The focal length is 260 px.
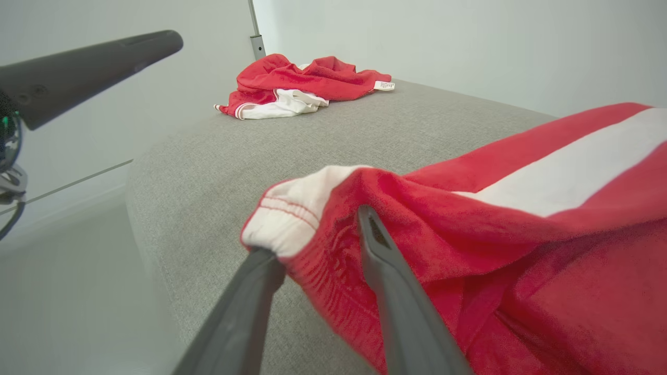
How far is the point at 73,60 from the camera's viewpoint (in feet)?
0.362

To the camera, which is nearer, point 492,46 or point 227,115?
point 227,115

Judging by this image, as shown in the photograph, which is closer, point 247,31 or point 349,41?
point 349,41

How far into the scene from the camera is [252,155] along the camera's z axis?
0.993ft

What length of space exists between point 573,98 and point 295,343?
0.580 meters

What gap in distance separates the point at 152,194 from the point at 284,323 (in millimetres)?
252

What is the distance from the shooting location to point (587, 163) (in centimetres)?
12.4

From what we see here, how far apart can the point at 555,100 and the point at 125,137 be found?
1.170 metres

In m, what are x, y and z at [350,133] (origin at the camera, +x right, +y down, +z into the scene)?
(0.019, -0.087, 0.299)

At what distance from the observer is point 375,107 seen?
1.142 feet

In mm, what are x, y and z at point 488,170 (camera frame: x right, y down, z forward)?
(87, -21, 144)

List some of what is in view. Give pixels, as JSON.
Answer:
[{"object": "red cloth", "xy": [495, 208]}, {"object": "floor", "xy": [68, 291]}]

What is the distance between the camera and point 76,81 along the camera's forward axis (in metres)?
0.112

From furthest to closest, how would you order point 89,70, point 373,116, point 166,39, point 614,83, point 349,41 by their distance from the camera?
point 349,41
point 614,83
point 373,116
point 166,39
point 89,70

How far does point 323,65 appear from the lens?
0.389 metres

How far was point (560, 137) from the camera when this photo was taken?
0.144 m

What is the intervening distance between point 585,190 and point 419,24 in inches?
24.13

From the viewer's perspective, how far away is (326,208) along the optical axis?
10.2cm
